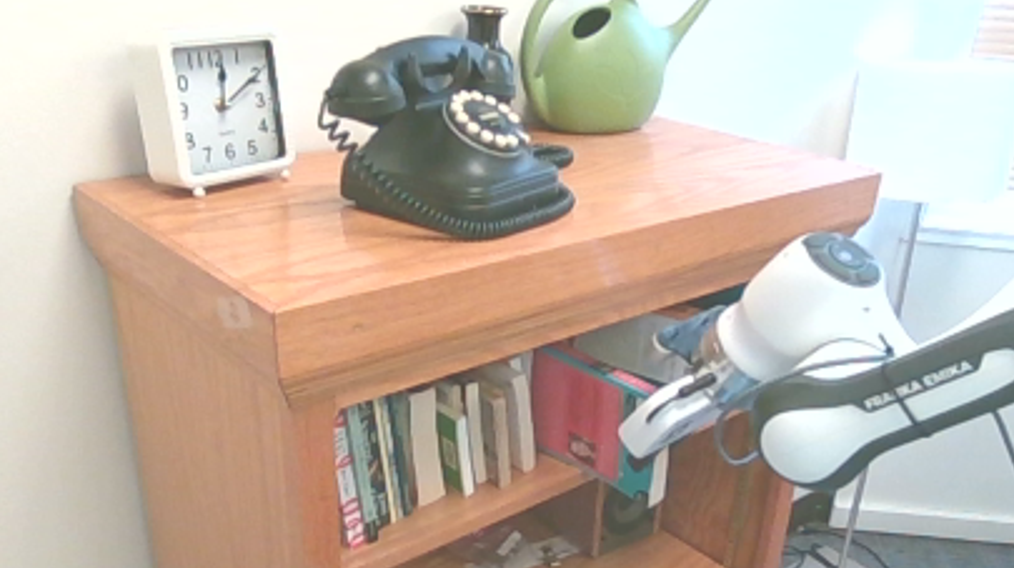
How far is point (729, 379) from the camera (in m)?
0.902
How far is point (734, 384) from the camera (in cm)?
90.3
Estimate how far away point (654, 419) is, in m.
0.909
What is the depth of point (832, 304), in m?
0.813
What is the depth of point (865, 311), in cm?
81.6
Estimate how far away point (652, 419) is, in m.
0.906
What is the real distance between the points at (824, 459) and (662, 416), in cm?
17.4
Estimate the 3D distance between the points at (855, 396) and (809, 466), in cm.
6.8
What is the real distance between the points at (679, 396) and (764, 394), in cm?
10.4
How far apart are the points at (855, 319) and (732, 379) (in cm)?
12.3
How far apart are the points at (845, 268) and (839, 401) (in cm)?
12.2
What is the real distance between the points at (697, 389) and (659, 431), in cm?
5.1
